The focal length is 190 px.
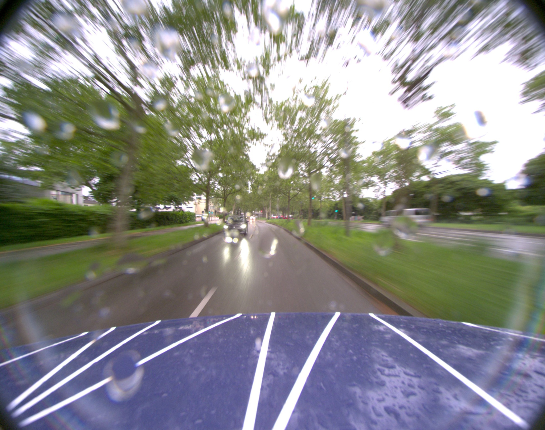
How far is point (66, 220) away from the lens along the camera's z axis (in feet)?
47.4

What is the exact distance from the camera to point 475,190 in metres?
22.3

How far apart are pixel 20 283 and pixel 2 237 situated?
11.3m

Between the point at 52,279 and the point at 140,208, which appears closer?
the point at 52,279

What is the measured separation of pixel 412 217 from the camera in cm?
1724

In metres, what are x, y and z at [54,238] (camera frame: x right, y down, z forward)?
(-16.11, 1.56, 14.05)

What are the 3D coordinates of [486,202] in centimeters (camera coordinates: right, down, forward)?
(2966, -205, 2664)

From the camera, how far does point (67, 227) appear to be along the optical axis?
14.6m

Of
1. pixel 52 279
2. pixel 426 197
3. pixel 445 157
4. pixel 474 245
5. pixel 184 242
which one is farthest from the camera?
pixel 426 197

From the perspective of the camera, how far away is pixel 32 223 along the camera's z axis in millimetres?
12344

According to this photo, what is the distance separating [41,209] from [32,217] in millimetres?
934

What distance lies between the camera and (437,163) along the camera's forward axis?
19308 millimetres

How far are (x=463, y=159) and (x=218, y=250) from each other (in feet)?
70.2

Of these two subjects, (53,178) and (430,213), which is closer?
(430,213)

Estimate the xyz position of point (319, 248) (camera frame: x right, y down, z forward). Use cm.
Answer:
(182, 125, 759)

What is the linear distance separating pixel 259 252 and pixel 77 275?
5.63 metres

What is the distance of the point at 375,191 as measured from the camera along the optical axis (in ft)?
111

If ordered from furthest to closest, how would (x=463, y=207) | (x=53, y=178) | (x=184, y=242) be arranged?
(x=463, y=207)
(x=53, y=178)
(x=184, y=242)

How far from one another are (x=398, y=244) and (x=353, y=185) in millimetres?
34340

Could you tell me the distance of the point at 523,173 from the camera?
1795cm

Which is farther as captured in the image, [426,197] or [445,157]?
[426,197]

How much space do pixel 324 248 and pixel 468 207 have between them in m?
27.9

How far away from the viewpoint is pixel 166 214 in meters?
30.1
